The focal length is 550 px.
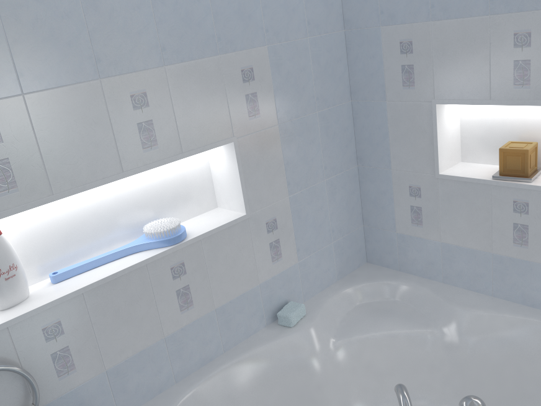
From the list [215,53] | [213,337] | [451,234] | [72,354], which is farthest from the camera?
[451,234]

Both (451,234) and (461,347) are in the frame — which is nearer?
(461,347)

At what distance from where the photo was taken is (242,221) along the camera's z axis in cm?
234

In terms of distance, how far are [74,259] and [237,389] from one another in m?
0.86

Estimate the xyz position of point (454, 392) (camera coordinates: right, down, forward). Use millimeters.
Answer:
(808, 829, 2384)

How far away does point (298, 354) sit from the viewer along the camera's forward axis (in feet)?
7.89

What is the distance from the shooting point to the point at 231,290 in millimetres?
2356

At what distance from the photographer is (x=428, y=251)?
2.66m

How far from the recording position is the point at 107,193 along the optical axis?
83.4 inches

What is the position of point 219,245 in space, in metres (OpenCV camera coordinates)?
(-0.21, 0.18, 2.28)

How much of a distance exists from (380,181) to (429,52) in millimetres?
688

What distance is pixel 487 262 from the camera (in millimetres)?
2440

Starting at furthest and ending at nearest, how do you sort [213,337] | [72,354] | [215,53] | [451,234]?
[451,234] → [213,337] → [215,53] → [72,354]

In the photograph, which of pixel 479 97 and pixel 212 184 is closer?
pixel 479 97

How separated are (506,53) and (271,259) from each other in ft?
4.21

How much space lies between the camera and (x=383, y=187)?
274 cm

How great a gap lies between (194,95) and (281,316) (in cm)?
106

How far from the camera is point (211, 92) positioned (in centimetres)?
214

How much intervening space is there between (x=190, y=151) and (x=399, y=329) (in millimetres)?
1250

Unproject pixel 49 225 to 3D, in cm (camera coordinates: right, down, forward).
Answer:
(-79, 8, 198)

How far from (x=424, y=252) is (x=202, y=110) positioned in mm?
1305

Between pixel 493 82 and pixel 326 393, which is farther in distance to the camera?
pixel 326 393

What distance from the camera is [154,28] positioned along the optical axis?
6.38ft
